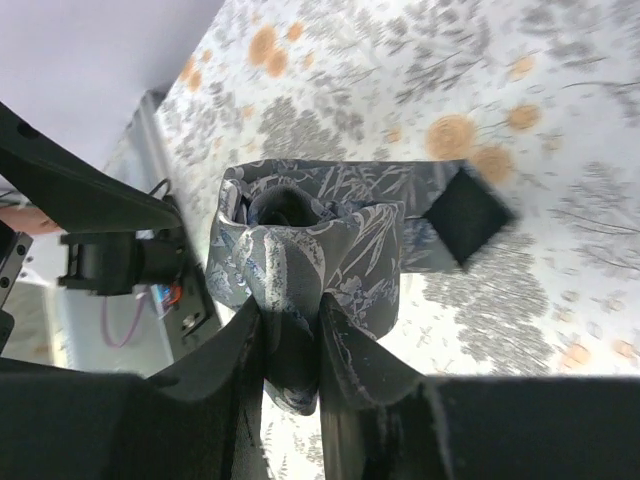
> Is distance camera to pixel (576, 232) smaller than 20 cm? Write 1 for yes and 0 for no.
0
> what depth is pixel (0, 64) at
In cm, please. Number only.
56.7
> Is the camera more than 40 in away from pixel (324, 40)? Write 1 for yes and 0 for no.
0
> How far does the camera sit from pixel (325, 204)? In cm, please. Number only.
15.5
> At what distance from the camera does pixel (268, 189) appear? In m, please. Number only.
0.154
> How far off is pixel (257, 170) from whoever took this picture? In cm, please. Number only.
16.8
